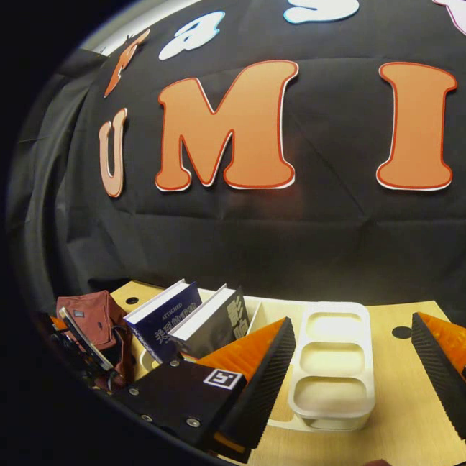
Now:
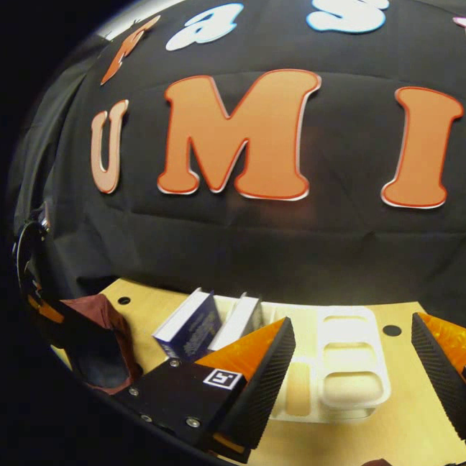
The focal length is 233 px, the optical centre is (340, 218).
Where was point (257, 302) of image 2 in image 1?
[235, 294]
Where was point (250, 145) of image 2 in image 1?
[235, 136]
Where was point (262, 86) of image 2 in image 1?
[244, 79]
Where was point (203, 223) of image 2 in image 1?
[199, 218]
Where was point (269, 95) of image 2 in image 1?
[250, 86]
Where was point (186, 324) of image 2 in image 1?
[157, 312]
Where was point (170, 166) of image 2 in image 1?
[165, 165]
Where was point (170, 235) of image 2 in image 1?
[170, 233]
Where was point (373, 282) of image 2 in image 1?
[381, 279]
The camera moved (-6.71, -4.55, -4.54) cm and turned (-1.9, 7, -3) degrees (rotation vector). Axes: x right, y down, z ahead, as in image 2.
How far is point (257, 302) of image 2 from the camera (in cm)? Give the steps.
Match in image 1: (235, 294)
Lens distortion: too large to triangulate
Depth ≈ 34.0 cm
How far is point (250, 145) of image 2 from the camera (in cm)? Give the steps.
Match in image 1: (235, 136)
Lens distortion: too large to triangulate
Depth ≈ 41.2 cm
